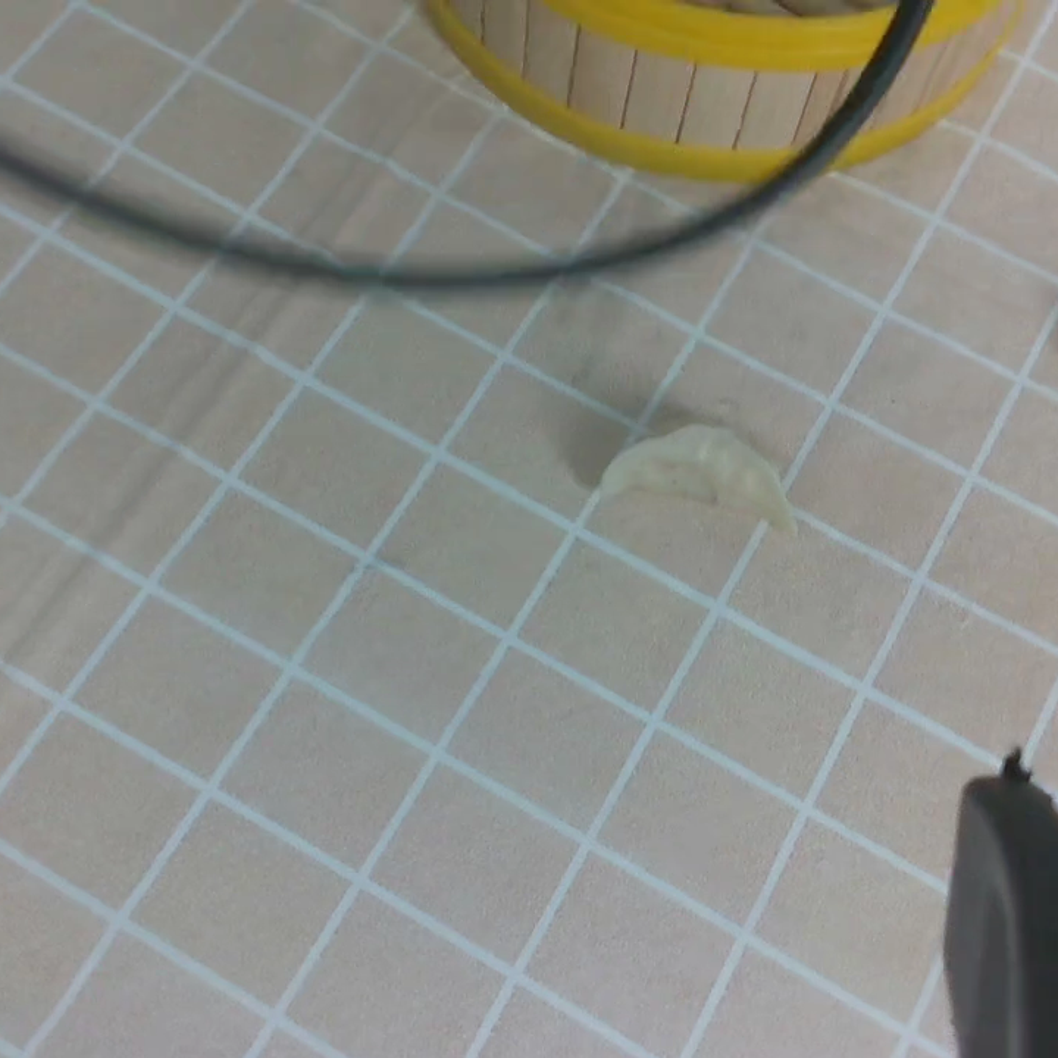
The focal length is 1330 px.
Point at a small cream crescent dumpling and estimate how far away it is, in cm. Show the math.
Position in the image: (700, 465)
Opposite edges: (620, 453), (780, 485)
Size in pixels = √((780 − 620)² + (485 − 453)²) = 163 px
Real size ≈ 4.8 cm
Distance from the camera = focal length × real size / size in pixels = 1330 × 4.8 / 163 = 39.2 cm
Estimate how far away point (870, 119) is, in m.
0.44
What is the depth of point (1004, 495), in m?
0.42
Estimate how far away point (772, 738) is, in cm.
38.3
